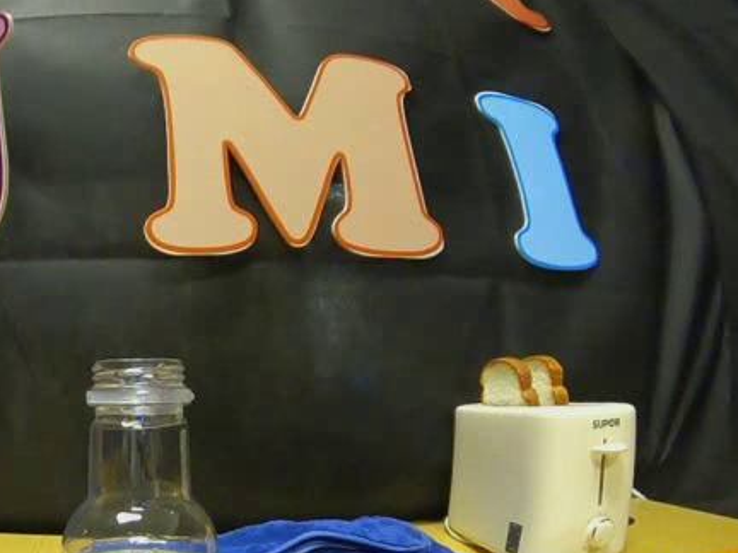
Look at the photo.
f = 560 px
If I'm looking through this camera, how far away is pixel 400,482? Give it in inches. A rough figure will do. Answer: roughly 23 in
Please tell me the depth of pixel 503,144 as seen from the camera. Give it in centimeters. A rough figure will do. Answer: roughly 77 cm
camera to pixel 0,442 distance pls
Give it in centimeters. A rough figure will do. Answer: roughly 42 cm
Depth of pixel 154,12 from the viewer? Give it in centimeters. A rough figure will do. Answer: roughly 61 cm
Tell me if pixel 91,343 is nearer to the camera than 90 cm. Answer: yes
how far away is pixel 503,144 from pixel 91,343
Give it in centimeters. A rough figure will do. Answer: roughly 63 cm
